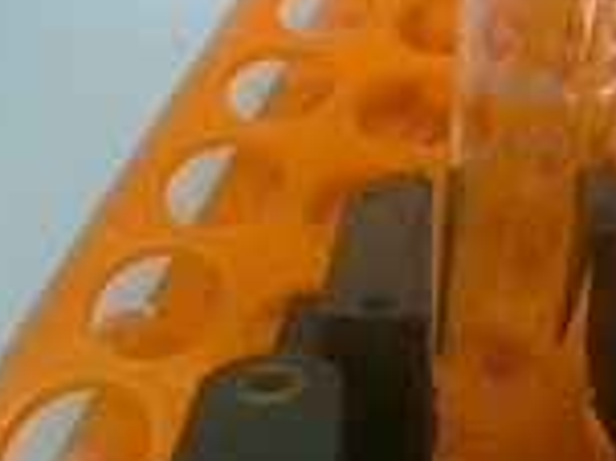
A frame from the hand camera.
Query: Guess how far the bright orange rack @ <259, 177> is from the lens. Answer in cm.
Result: 13.9 cm
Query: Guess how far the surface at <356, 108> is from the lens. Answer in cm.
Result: 14.4 cm
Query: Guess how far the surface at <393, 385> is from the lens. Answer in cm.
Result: 7.6 cm
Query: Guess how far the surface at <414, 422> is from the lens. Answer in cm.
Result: 7.6 cm
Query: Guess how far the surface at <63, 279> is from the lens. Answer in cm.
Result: 12.9 cm
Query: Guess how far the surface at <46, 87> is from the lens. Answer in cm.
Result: 23.5 cm
